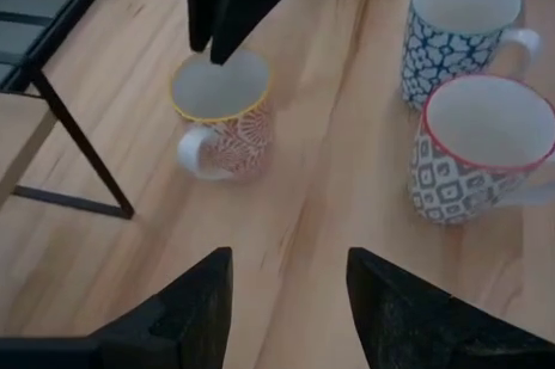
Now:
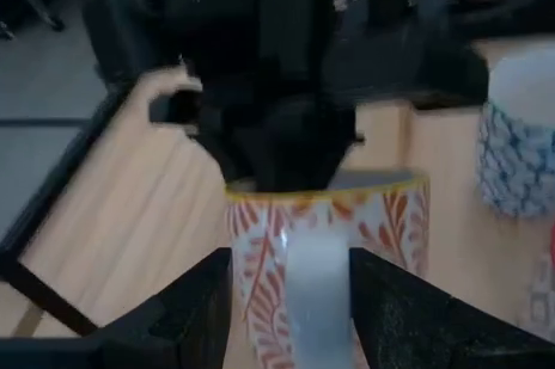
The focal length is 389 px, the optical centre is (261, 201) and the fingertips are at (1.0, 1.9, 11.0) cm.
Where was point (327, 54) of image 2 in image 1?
out of view
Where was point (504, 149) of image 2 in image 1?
[417, 49]
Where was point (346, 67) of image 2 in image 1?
out of view
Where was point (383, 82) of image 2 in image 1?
out of view
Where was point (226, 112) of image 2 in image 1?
out of view
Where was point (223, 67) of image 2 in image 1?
out of view
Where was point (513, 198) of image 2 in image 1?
[421, 92]
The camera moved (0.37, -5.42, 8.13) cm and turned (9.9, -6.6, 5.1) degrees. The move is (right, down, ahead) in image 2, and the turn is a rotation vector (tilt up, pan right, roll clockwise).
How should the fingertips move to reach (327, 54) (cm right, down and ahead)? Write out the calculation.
Match in image 1: out of view, so can't triangulate
Estimated depth ≈ 12.6 cm
Right of the camera = (x - centre x) × depth / focal length = (327 - 261) × 12.6 / 389 = 2.1 cm
Down from the camera = (y - centre y) × depth / focal length = (54 - 201) × 12.6 / 389 = -4.8 cm
From the fingertips = (right, down, depth) - fingertips = (2.1, -4.8, 12.6) - (1.0, 1.9, 11.0) = (1.1, -6.7, 1.6) cm
If I closed now, would that point be between the fingertips? no
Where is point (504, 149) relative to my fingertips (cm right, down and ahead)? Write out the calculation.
Match in image 1: (417, 49)
Lens distortion: small
With the camera's turn undone = (417, 49) rotated by (-9.9, 6.6, -5.1) degrees = (450, 102)
Shift in x = 450 - 504 = -54 px
Pixels from centre = 450 - 261 = 189 px
Depth = (focal length × move right - pixels from centre × move ahead) / shift = (389 × 0.37 - 189 × 8.13) / (-54) = (143.93 - 1536.57) / (-54) = -1392.64 / (-54) = 25.8 cm
Right of the camera ≈ 16.3 cm
Down from the camera ≈ -3.5 cm
From the fingertips = (right, down, depth) - fingertips = (16.3, -3.5, 25.8) - (1.0, 1.9, 11.0) = (15.3, -5.4, 14.8) cm
If I closed now, would that point be between the fingertips? no
